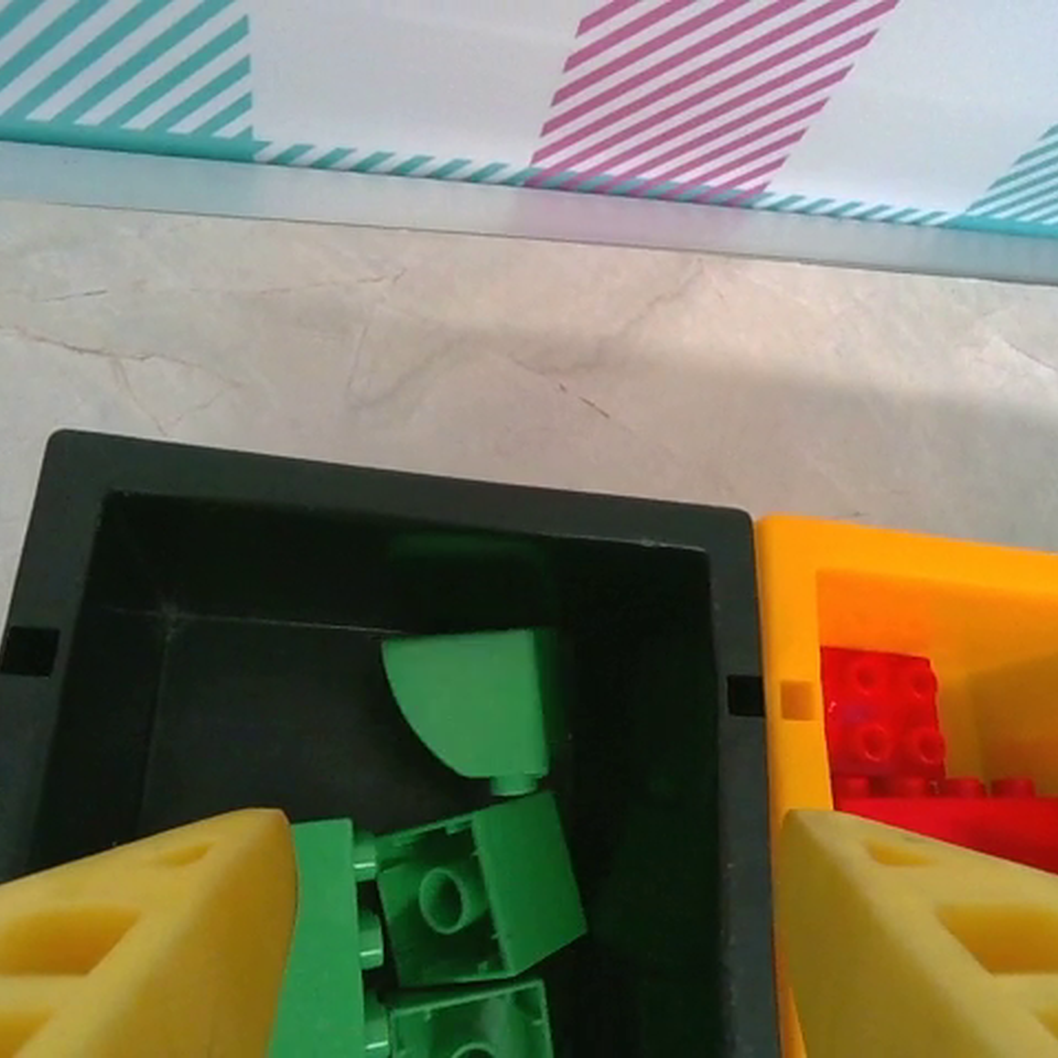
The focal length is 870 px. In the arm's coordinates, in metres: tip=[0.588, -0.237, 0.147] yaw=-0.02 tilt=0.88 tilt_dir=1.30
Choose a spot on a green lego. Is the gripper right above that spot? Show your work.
Green lego: at (481, 902)
Spot straight below the gripper: (399, 871)
Gap right in the picture ~ 0.015 m
Gap up in the picture ~ -0.006 m
Picture right, in the arm's axes = (cos(yaw), sin(yaw)) = (cos(-0.02), sin(-0.02)) = (1.000, -0.020)
Picture up, in the arm's axes = (-sin(yaw), cos(yaw)) = (0.020, 1.000)
Move = gap right * picture right + gap up * picture up = 0.015 * (1.000, -0.020) + (-0.006) * (0.020, 1.000) = (0.015, -0.006) m
Goal = tip + move = (0.588, -0.237) + (0.015, -0.006) = (0.603, -0.243) m
Length of the move = sqrt(0.015**2 + (-0.006)**2) = 0.016 m
Lined up (within 0.02 m)? 0.016 < 0.02, so yes
